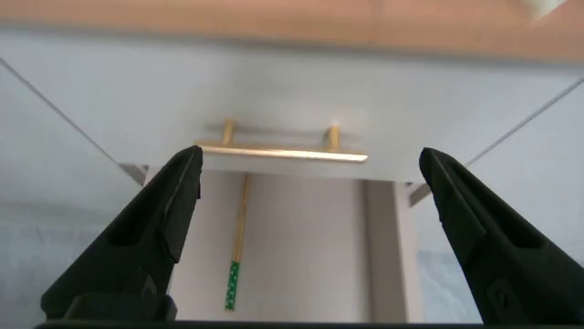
I want the one farther from the camera, the spot at (x=351, y=32) or the spot at (x=302, y=270). Answer in a sentence. Of the pair the spot at (x=351, y=32) and the spot at (x=302, y=270), the one farther out is the spot at (x=302, y=270).
Report the depth value at the spot at (x=550, y=32). Answer in centimetres. Answer in a sentence. The estimated depth of the spot at (x=550, y=32) from the camera is 16.5 cm.
How far off is the spot at (x=438, y=32) from whoever took this picture, in centimetres? Answer in a sentence. The distance from the camera to the spot at (x=438, y=32) is 16.3 cm.
the camera and the spot at (x=443, y=43) less than 40 cm apart? Yes
Between the spot at (x=302, y=270) and the spot at (x=248, y=276), what's the distance, in centimetres? Answer in a sentence. The distance from the spot at (x=302, y=270) to the spot at (x=248, y=276) is 8.3 cm.
